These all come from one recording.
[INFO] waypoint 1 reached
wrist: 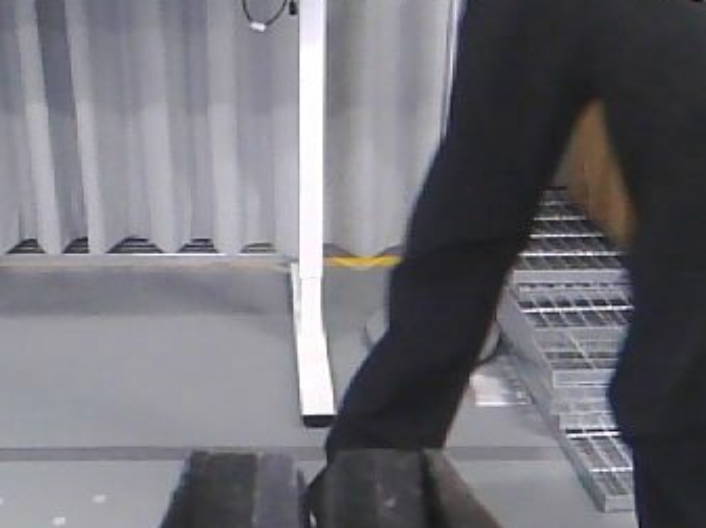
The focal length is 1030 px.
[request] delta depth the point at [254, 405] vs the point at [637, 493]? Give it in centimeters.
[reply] 65
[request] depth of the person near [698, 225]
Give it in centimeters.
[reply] 106
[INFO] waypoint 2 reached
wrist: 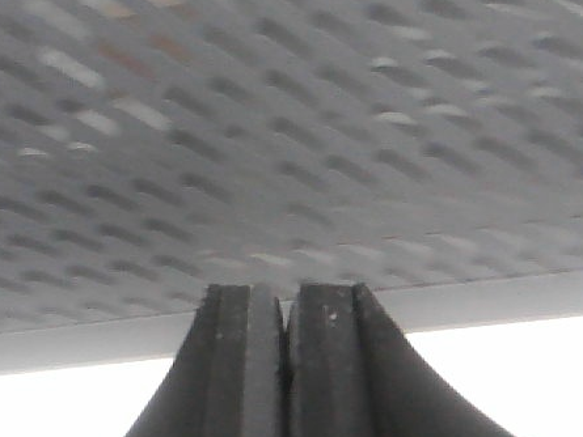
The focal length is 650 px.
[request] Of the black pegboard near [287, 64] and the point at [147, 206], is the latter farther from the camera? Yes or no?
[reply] yes
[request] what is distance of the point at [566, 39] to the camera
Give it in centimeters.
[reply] 18
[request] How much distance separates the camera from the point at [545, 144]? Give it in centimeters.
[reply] 20
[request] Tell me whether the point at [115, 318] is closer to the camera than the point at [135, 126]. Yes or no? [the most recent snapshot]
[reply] no
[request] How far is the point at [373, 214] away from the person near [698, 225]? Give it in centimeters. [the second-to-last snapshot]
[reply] 149
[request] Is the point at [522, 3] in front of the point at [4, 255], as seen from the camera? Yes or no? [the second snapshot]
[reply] yes
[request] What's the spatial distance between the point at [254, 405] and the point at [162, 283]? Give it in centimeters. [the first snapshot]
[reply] 58
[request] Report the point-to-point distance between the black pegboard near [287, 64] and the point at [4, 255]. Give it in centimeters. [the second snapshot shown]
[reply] 13
